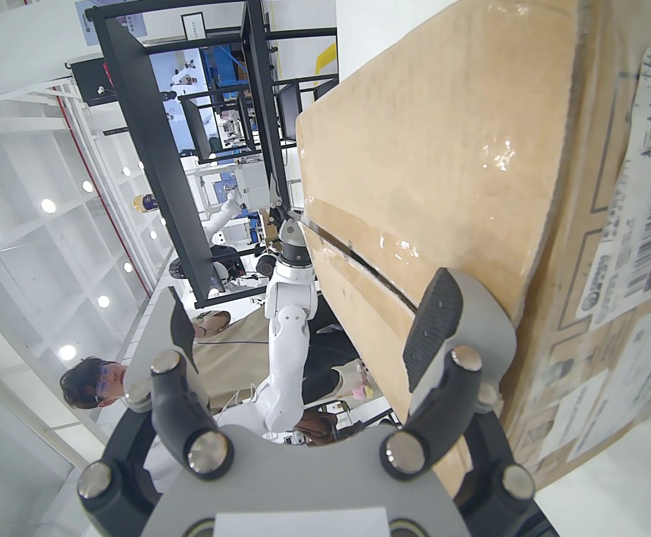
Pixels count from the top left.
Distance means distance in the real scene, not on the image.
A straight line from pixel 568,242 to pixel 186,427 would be 4.2 inches long.
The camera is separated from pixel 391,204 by 5.3 inches.
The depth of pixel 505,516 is 2.2 inches.
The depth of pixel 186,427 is 2.5 inches.
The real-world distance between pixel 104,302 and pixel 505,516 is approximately 210.4 inches.
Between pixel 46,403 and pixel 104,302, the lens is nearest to pixel 46,403.
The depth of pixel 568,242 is 2.6 inches.
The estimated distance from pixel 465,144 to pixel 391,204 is 2.2 inches.
